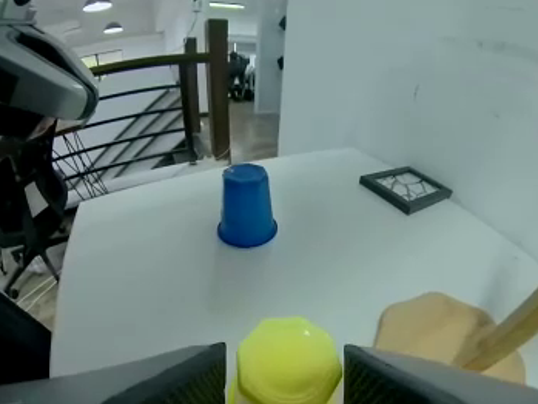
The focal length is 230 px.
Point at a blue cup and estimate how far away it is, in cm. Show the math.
Position in the image: (247, 225)
Endpoints: (247, 164), (247, 247)
Size in pixels = 247 - 164 = 83 px
Real size: about 9.2 cm
Depth = focal length * real size / size in pixels = 230 * 9.2 / 83 = 25.5 cm
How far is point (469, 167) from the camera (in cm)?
34.2
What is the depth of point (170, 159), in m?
2.061
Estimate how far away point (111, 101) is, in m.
1.503
